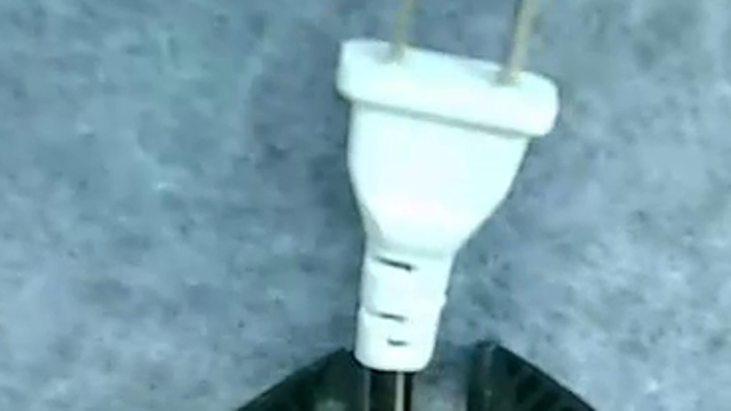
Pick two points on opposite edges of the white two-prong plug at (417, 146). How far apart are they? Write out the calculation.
Physical size ≈ 2.0 cm
Endpoints: (348, 151), (529, 139)
Size in pixels = √((529 - 348)² + (151 - 139)²) = 181 px
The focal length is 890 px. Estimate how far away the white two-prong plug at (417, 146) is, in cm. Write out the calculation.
Depth = focal length × physical size / size in pixels = 890 × 2.0 / 181 = 9.8 cm
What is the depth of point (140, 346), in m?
0.119
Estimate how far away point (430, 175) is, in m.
0.097
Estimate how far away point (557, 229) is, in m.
0.114
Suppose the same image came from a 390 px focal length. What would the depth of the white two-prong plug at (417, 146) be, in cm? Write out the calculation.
Depth = focal length × physical size / size in pixels = 390 × 2.0 / 181 = 4.3 cm
